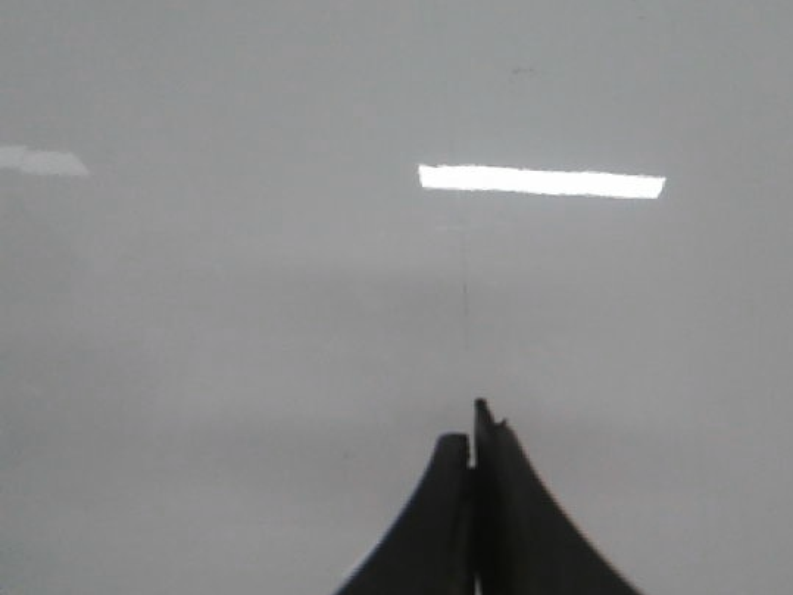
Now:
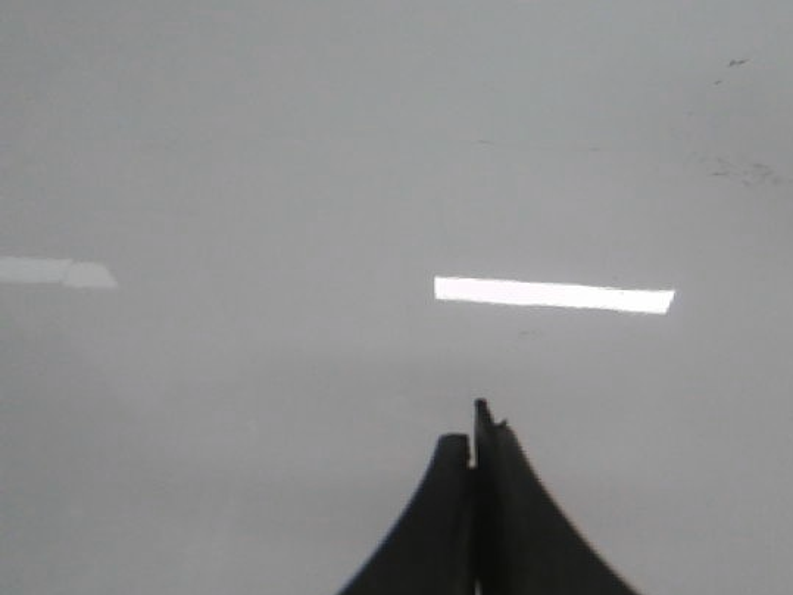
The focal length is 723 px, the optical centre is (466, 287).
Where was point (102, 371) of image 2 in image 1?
[0, 127]
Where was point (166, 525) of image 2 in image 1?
[94, 310]
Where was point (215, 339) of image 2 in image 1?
[136, 85]
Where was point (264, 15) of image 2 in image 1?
out of view
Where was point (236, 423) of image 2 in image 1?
[168, 189]
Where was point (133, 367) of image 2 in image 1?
[37, 121]
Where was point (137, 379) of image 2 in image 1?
[44, 136]
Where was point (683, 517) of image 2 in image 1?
[704, 291]
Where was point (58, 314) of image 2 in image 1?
out of view
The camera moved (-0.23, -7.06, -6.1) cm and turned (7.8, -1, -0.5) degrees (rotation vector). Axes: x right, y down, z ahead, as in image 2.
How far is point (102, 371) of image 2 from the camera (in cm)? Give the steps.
In image 1: (0, 127)
Lens distortion: small
Corrected for the turn = (0, 127) rotated by (-7.8, 1, 0.5) degrees = (28, 225)
Shift in y = 225 - 371 = -146 px
Pixels from centre = 225 - 287 = -62 px
Depth = (focal length * move down - pixels from centre * move ahead) / shift = (723 * (-7.06) - (-62) * (-6.1)) / (-146) = (-5104.38 - 378.2) / (-146) = -5482.58 / (-146) = 37.6 cm
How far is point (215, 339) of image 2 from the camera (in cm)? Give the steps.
In image 1: (136, 85)
Lens distortion: small
Corrected for the turn = (136, 85) rotated by (-7.8, 1, 0.5) degrees = (161, 186)
Shift in y = 186 - 339 = -153 px
Pixels from centre = 186 - 287 = -101 px
Depth = (focal length * move down - pixels from centre * move ahead) / shift = (723 * (-7.06) - (-101) * (-6.1)) / (-153) = (-5104.38 - 616.1) / (-153) = -5720.48 / (-153) = 37.4 cm
